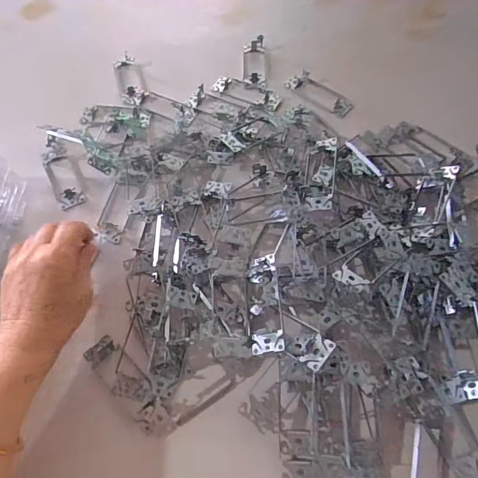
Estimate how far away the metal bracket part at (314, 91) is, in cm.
59.3
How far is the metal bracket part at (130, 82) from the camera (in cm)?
63.4
